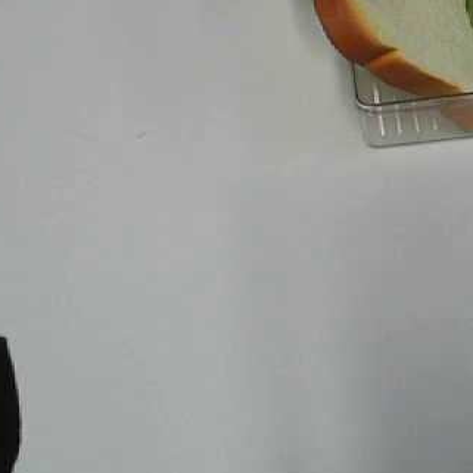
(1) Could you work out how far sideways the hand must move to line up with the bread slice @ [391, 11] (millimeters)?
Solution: 49 mm right
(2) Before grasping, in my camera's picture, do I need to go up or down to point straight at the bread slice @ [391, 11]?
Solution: up
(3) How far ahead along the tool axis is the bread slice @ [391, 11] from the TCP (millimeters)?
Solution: 298 mm
